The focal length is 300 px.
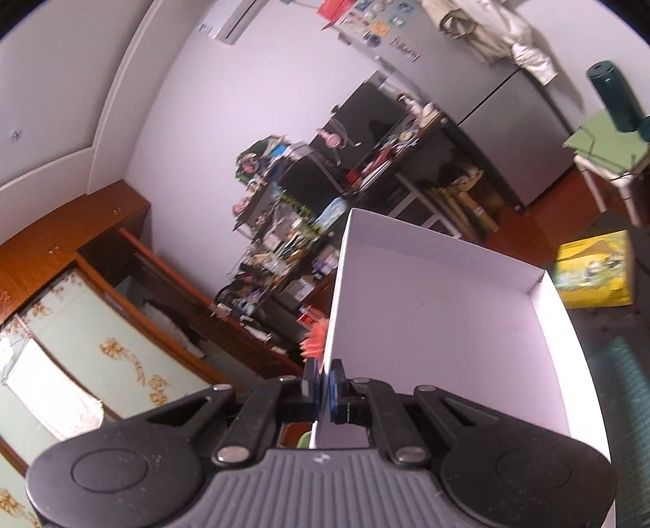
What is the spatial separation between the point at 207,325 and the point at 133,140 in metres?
2.03

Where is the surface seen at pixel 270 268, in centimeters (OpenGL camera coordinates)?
(-40.5, 20.7, -230.2)

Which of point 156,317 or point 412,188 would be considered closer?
point 412,188

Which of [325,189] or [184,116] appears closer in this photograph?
[325,189]

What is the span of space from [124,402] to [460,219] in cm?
231.5

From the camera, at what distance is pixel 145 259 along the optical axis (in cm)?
237.2

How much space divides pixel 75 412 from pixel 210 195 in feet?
6.32

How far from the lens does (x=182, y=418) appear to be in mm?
72

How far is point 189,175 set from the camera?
2.25m

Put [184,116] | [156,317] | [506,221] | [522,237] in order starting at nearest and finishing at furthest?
[522,237] < [506,221] < [184,116] < [156,317]

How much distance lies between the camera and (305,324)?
243.1cm

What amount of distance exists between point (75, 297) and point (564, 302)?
2479mm

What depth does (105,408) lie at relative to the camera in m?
1.34

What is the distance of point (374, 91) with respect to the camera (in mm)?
1582

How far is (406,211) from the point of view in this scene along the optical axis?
6.177 ft

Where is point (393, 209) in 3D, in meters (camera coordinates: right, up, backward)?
(0.460, 0.562, -1.901)

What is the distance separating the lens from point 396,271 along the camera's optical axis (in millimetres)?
231

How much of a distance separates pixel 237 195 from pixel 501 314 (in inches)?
91.70

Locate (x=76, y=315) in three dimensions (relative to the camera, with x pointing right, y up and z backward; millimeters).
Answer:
(-1700, -139, -1565)

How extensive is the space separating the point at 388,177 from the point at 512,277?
4.427 ft

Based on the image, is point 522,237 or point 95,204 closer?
point 522,237

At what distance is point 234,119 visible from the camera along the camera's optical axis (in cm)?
190.9

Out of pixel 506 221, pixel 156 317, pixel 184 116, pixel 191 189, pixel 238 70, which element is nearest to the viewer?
pixel 506 221
